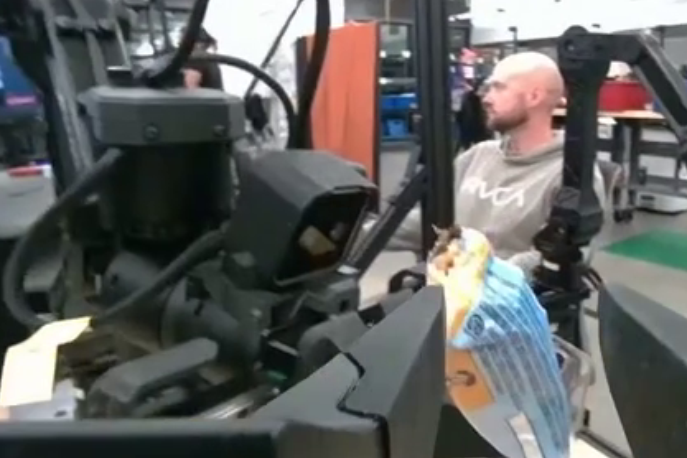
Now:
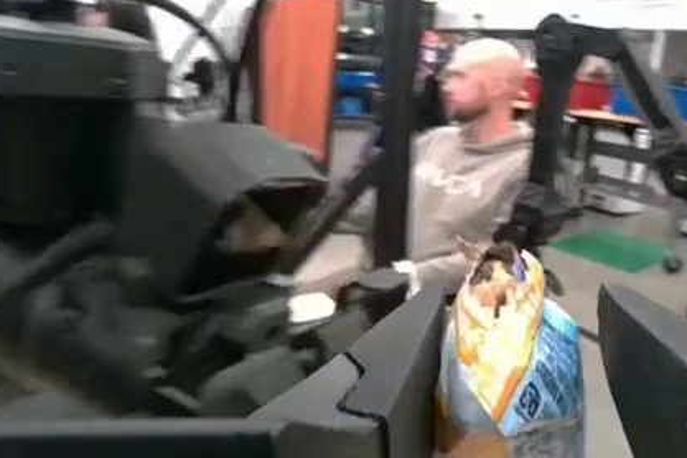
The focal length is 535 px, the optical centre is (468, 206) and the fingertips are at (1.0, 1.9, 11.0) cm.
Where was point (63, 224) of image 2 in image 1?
[185, 239]
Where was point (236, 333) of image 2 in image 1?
[318, 305]
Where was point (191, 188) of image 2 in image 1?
[280, 198]
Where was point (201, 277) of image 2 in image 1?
[291, 266]
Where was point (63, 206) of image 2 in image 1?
[183, 225]
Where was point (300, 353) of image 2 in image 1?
[364, 327]
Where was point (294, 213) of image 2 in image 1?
[355, 214]
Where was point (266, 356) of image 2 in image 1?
[342, 318]
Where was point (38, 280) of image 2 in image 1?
[172, 280]
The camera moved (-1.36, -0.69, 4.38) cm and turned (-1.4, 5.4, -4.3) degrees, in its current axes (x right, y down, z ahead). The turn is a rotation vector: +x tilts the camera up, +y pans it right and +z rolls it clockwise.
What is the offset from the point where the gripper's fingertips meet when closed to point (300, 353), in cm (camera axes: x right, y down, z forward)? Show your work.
In image 1: (364, 327)
Lens distortion: small
Without the rotation = (364, 327) rotated by (1.4, -5.4, 4.3) degrees = (303, 306)
Parallax in y = 306 - 353 = -47 px
Pixels from centre = 306 - 206 = 100 px
Depth = (focal length × move down - pixels from centre × move ahead) / parallax = (535 × (-0.69) - 100 × 4.38) / (-47) = (-369.15 - 438) / (-47) = -807.15 / (-47) = 17.2 cm
Right of the camera = (x - centre x) × depth / focal length = (300 - 468) × 17.2 / 535 = -5.4 cm
Down from the camera = (y - centre y) × depth / focal length = (353 - 206) × 17.2 / 535 = 4.7 cm
Offset = (right, down, depth) - fingertips = (-5.4, 4.7, 17.2) - (1.0, 1.9, 11.0) = (-6.4, 2.8, 6.2) cm
Between the fingers? no
